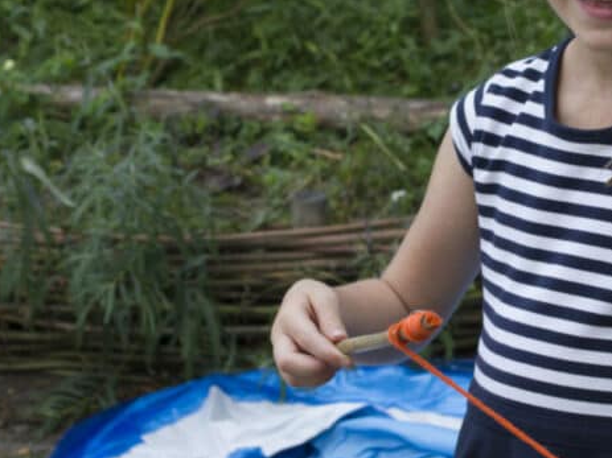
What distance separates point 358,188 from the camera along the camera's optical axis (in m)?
4.59

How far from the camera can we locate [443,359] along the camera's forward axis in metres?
4.17

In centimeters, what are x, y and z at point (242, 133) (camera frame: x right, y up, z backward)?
(-17, 26, -502)

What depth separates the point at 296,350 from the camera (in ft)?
6.72

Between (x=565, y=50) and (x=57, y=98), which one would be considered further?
(x=57, y=98)

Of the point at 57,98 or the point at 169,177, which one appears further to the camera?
the point at 57,98

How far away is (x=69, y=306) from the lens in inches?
165

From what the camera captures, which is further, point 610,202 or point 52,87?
point 52,87

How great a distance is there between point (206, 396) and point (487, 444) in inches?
78.8

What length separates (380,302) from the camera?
2.19 metres

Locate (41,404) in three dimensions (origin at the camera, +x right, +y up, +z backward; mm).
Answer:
(-591, -393, -4187)

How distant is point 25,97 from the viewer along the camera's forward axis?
508 centimetres

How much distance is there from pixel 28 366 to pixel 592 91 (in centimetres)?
251

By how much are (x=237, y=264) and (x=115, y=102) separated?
36.7 inches

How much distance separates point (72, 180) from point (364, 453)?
1.16 meters

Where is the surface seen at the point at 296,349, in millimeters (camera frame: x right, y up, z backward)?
(-10, -134, -2057)

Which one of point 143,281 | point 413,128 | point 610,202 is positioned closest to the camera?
point 610,202

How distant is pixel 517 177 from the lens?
80.8 inches

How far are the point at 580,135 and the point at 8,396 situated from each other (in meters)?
2.52

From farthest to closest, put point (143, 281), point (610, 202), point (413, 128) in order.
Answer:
point (413, 128) → point (143, 281) → point (610, 202)

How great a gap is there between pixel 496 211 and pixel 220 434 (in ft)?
6.40

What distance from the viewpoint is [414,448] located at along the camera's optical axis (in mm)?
3818

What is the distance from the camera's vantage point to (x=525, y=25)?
5.39 meters
